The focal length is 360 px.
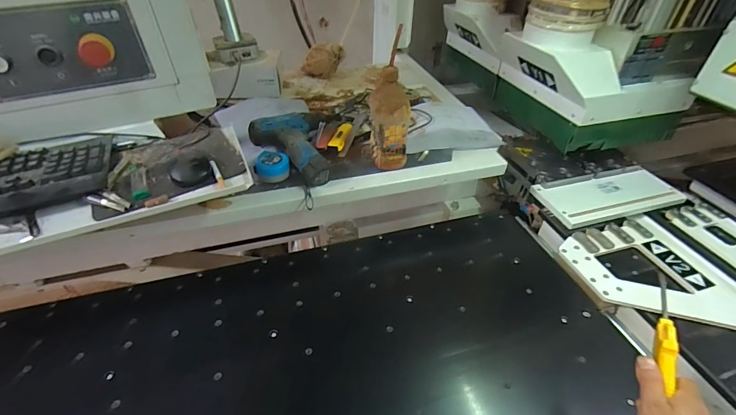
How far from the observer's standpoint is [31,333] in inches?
24.40

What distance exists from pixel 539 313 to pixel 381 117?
46.3 cm

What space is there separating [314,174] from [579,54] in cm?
64.1

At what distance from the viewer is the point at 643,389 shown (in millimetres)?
408

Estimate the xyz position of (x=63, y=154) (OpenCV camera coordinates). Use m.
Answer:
(-0.470, -0.082, 0.559)

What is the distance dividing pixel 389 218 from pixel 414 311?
22.10 inches

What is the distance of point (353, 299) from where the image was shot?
26.54 inches

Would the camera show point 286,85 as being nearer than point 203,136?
No

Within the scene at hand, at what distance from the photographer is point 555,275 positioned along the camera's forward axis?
2.385 feet

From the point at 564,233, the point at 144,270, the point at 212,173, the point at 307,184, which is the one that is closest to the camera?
the point at 212,173

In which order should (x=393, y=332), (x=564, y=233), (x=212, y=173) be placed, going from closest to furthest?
(x=212, y=173)
(x=393, y=332)
(x=564, y=233)

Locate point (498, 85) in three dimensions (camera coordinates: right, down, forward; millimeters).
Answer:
(393, -367, 1091)

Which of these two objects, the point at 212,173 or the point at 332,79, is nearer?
the point at 212,173

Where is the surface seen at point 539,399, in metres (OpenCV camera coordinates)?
(0.257, 0.287, 0.542)

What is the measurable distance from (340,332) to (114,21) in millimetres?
609

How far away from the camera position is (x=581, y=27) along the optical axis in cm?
79.0

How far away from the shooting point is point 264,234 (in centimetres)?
108.3

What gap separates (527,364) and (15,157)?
86.0cm

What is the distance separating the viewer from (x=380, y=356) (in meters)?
0.592

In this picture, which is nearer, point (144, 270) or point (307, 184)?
point (307, 184)

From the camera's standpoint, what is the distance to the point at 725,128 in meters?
1.543

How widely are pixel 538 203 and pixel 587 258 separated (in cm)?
20.0

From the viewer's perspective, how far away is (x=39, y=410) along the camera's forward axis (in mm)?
530
